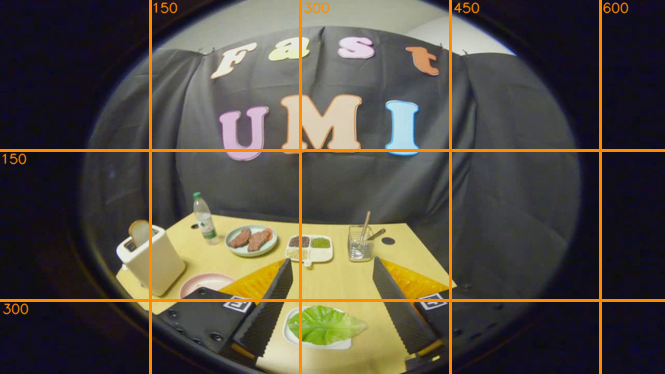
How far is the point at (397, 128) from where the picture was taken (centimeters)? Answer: 68.5
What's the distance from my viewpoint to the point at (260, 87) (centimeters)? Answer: 61.9
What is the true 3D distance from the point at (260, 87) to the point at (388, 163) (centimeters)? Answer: 77.7
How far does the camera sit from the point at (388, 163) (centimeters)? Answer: 75.2
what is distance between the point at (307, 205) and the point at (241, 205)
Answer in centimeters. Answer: 38.2
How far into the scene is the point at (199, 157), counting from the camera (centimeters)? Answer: 71.6
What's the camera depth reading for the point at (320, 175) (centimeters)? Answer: 77.8
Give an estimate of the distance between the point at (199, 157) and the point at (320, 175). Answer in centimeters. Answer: 73.0
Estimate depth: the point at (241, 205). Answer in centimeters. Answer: 83.0
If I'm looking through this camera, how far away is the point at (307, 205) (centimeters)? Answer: 82.8
